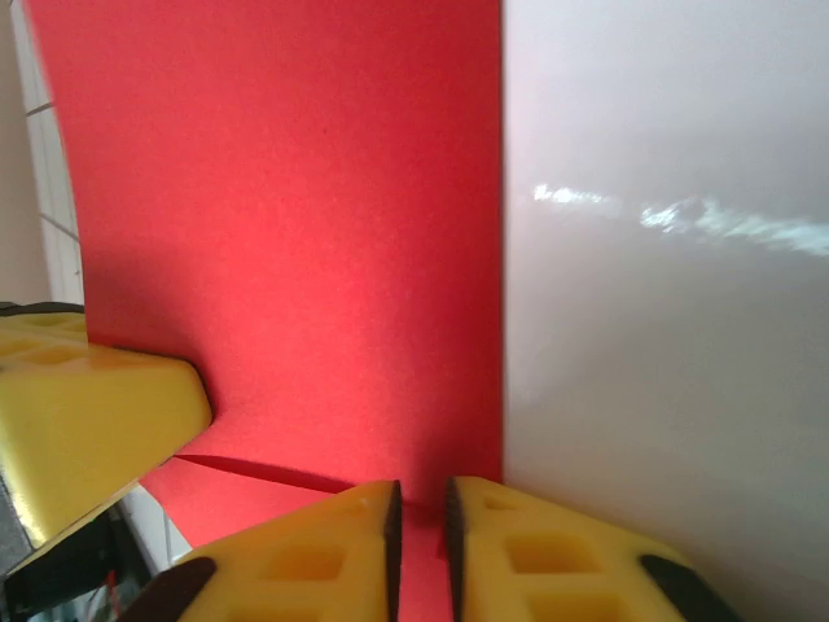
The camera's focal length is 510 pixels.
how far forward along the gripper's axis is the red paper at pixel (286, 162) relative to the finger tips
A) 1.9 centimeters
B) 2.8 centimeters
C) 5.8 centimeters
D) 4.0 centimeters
D)
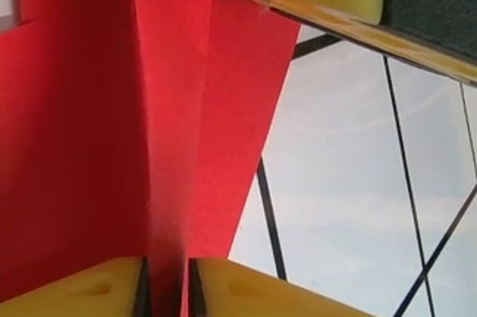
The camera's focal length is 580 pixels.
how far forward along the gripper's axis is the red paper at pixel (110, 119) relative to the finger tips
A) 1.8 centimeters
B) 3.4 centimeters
A)
